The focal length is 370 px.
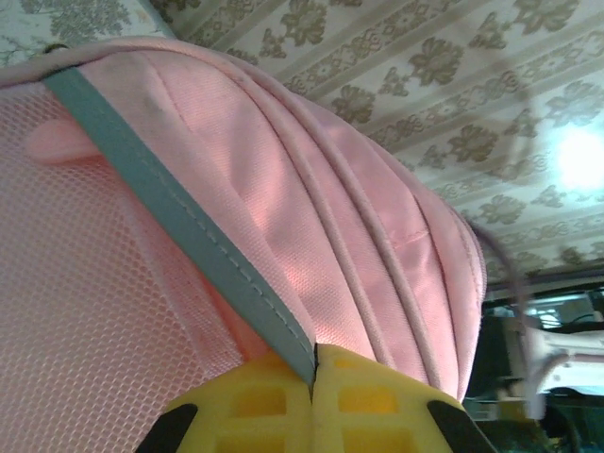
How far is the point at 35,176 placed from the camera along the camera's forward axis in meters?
0.09

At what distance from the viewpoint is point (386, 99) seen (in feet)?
1.85

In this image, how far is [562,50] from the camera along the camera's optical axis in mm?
456

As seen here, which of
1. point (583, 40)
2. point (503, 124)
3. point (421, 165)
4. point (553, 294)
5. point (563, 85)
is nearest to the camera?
point (583, 40)

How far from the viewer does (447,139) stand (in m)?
0.58

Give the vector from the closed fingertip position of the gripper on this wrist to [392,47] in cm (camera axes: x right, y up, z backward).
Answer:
(12.0, 28.6, -41.8)

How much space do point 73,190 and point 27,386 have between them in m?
0.05

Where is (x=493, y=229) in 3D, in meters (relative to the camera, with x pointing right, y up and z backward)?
(0.340, -0.005, -0.662)

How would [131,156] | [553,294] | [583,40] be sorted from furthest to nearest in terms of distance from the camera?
[553,294] > [583,40] > [131,156]

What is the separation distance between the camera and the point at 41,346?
0.09 m

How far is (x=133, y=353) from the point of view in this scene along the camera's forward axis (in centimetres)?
9.2

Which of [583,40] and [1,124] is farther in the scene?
[583,40]

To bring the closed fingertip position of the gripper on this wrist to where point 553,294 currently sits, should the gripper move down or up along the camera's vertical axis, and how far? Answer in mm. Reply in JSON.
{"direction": "down", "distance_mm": 94}

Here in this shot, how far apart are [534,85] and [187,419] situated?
58.5cm

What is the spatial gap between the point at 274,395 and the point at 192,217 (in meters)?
0.04

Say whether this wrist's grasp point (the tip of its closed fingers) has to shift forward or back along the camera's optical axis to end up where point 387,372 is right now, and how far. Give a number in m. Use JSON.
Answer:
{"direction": "back", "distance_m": 0.020}

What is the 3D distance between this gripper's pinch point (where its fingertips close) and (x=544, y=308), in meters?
0.77

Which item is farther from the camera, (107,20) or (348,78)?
(348,78)

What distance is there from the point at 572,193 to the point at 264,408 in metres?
0.67

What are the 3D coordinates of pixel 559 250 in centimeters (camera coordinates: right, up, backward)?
(45.4, -4.2, -65.1)

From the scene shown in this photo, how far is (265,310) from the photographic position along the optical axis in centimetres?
6.9

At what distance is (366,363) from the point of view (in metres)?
0.08

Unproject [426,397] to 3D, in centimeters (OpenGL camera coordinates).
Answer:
(2.1, -3.0, -6.4)

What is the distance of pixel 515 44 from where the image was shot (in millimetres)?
466

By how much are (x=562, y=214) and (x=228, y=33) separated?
0.61 metres

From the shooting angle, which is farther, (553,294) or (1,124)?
(553,294)

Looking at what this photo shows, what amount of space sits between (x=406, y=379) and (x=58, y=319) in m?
0.08
